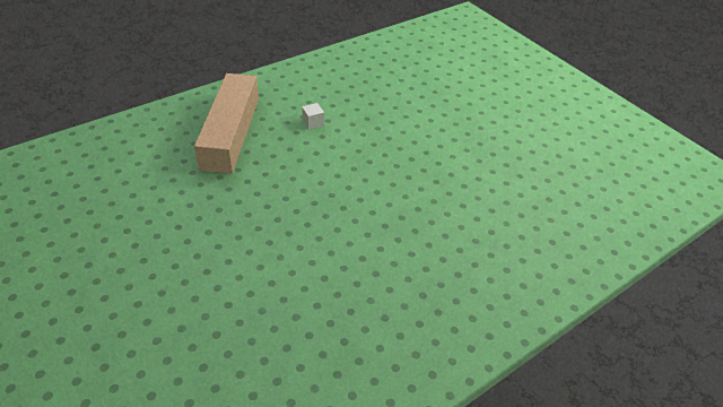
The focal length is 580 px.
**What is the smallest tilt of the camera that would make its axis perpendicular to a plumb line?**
46°

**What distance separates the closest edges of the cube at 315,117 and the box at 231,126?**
9.5 cm

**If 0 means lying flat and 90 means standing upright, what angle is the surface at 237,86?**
0°

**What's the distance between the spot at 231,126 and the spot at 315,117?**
16.2 cm

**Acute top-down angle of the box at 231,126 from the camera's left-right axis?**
85°

